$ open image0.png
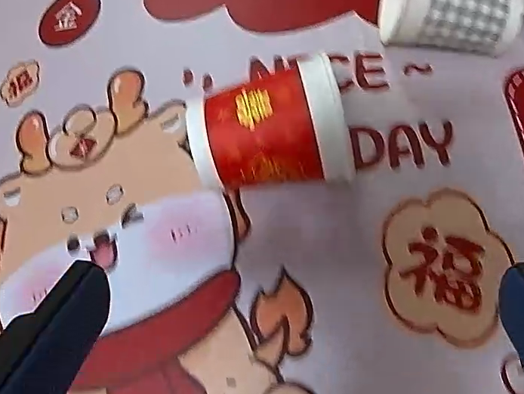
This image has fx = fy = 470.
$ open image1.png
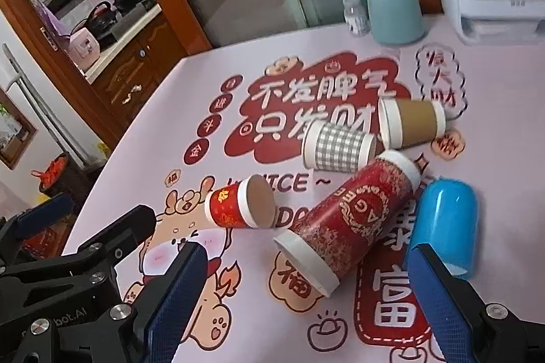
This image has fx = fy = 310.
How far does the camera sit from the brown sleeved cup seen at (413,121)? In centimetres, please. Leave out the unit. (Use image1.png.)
39.0
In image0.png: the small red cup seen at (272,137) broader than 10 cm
no
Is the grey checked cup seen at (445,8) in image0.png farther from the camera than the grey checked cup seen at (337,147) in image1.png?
no
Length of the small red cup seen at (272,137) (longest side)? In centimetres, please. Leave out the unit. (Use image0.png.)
7.8
